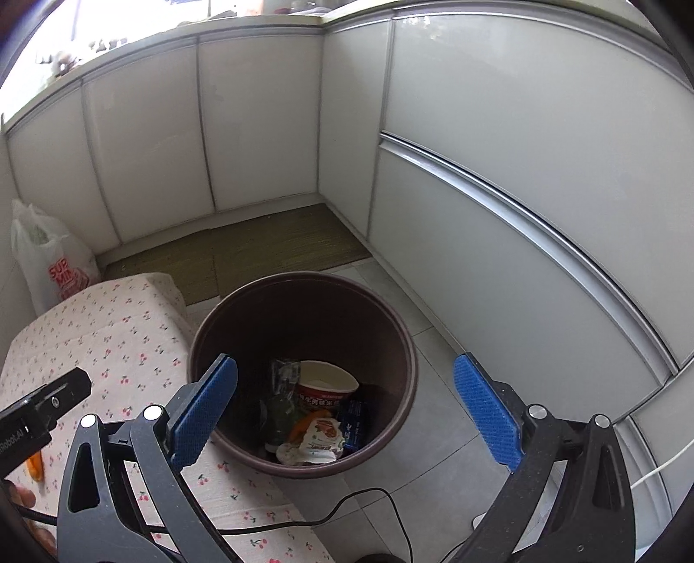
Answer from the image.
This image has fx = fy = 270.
sensor-to-spot at pixel [454, 181] distance (millimeters): 416
shallower of the spot at pixel [463, 74] and the spot at pixel [430, 477]: spot at pixel [463, 74]
distance the spot at pixel [357, 175] to the spot at pixel [541, 261] (millimeters): 544
